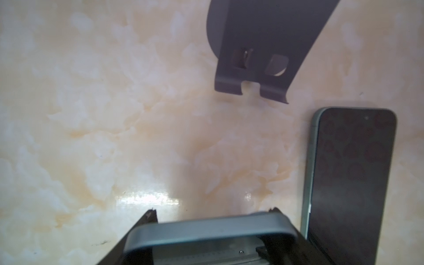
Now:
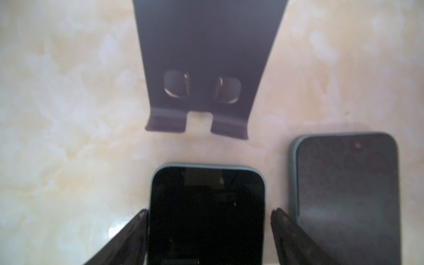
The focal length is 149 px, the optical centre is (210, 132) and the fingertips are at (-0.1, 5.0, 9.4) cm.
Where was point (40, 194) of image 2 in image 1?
[124, 136]
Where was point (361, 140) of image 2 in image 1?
[370, 114]
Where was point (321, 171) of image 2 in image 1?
[336, 135]
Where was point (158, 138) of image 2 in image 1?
[213, 101]
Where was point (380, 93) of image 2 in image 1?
[391, 78]
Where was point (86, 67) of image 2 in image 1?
[160, 39]
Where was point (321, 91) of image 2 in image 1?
[343, 73]
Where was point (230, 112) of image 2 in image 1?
[274, 83]
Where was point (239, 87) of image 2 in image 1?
[286, 63]
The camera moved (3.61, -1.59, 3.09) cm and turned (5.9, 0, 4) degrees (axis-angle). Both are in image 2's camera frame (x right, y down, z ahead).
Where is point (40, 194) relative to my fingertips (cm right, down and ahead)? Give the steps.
In image 1: (124, 136)
Lens distortion: small
With the camera's turn undone = (124, 136) rotated by (-5.9, 0, -4) degrees = (124, 158)
Shift in x = 124 - 40 = 84 px
Pixels from centre = 124 - 210 = -86 px
Depth = (focal length * move right - pixels from centre * move ahead) / shift = (149 * 3.61 - (-86) * 3.09) / 84 = (537.89 - (-265.74)) / 84 = 803.63 / 84 = 9.6 cm
Right of the camera ≈ -11.0 cm
Down from the camera ≈ 3.7 cm
Offset = (right, down, depth) - fingertips = (-11.0, 3.7, 9.6) - (-0.1, 5.0, 9.4) = (-10.9, -1.3, 0.2) cm
Between the fingers? no
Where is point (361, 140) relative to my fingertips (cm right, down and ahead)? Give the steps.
In image 1: (370, 114)
Lens distortion: small
With the camera's turn undone = (370, 114) rotated by (-5.9, 0, -4) degrees = (367, 118)
Shift in y = 118 - 140 = -22 px
Pixels from centre = 118 - 132 = -14 px
Depth = (focal length * move down - pixels from centre * move ahead) / shift = (149 * (-1.59) - (-14) * 3.09) / (-22) = (-236.91 - (-43.26)) / (-22) = -193.65 / (-22) = 8.8 cm
Right of the camera = (x - centre x) * depth / focal length = (361 - 210) * 8.8 / 149 = 8.9 cm
Down from the camera = (y - centre y) * depth / focal length = (140 - 132) * 8.8 / 149 = 0.5 cm
Offset = (right, down, depth) - fingertips = (8.9, 0.5, 8.8) - (-0.1, 5.0, 9.4) = (9.0, -4.5, -0.6) cm
Between the fingers? no
